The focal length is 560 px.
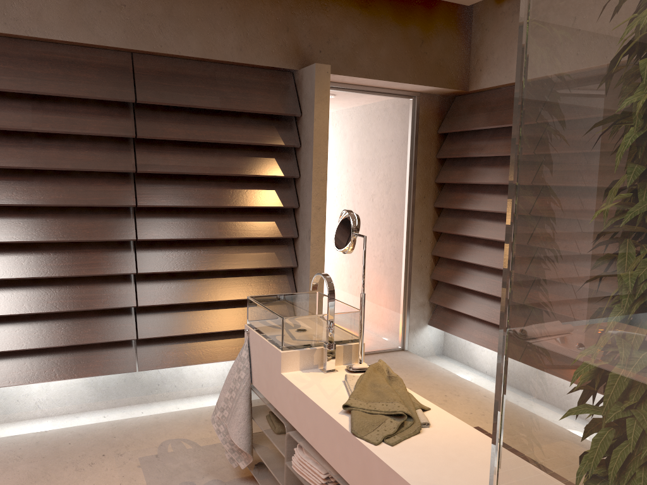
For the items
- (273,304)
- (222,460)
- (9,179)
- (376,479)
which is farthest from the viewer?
(9,179)

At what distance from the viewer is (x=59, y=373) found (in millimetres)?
3037

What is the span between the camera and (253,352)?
91.2 inches

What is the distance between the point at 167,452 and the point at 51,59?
82.4 inches

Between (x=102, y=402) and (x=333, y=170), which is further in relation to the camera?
(x=333, y=170)

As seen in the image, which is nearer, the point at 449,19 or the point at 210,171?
the point at 210,171

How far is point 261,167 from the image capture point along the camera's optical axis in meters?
3.42

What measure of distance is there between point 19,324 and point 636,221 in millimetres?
3030

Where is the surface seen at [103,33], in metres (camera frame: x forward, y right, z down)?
(3.01, -1.18, -1.12)

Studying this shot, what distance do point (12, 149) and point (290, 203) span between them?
154 centimetres

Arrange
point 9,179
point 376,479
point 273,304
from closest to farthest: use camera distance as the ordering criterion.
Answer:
point 376,479
point 273,304
point 9,179

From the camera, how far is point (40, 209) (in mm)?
2976

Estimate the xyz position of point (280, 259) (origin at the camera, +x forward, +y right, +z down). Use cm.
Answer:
(354, -27, 11)

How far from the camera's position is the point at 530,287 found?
3.18 ft

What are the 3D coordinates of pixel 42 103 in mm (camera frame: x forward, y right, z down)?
(2920, -1464, -726)

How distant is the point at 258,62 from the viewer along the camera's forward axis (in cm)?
340

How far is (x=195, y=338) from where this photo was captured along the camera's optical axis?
134 inches

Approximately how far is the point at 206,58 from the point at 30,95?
0.96m

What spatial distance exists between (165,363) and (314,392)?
1.69 m

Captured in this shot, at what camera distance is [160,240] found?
3.27 m

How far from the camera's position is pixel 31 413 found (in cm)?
315

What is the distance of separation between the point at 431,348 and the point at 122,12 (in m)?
3.24

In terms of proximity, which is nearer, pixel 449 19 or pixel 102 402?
pixel 102 402
